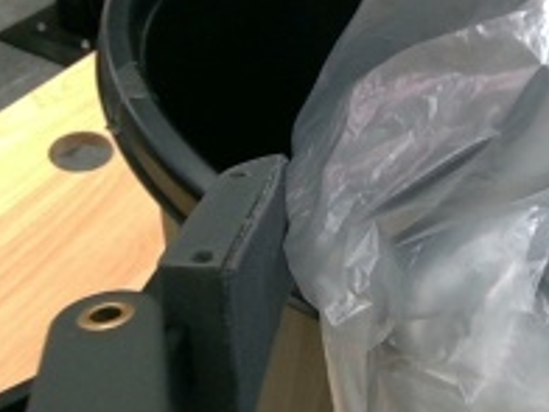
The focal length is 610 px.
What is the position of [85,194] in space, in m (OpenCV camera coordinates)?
(-0.143, -0.010, 0.504)

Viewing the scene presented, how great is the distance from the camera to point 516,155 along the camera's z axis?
0.09m

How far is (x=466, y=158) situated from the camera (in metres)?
0.09

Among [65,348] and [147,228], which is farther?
[147,228]

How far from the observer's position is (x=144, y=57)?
7.90 inches

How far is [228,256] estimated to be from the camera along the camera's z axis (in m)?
0.08

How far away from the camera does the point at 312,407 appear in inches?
8.03

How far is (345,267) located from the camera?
0.10m

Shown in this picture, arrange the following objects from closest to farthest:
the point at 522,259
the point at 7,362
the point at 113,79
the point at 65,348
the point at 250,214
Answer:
the point at 65,348, the point at 250,214, the point at 522,259, the point at 113,79, the point at 7,362

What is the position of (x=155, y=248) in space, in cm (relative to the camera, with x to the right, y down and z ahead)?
(-8.5, 3.0, 47.4)

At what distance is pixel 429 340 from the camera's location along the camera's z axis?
0.359 feet

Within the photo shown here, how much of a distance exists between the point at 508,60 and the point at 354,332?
0.05 metres

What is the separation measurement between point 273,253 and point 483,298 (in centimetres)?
4.1

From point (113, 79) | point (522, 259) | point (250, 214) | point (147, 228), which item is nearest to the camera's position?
point (250, 214)

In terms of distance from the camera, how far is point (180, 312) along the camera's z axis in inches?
2.95

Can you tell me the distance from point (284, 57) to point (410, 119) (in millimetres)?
212

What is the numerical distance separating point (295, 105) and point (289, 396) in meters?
0.16

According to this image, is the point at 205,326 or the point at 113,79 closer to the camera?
the point at 205,326

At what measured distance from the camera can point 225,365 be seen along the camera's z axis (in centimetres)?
7.6

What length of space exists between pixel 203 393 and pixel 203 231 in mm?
20

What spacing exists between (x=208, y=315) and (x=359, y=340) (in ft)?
0.14

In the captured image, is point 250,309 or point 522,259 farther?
point 522,259

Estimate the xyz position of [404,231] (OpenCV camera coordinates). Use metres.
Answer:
(0.023, 0.004, 0.105)
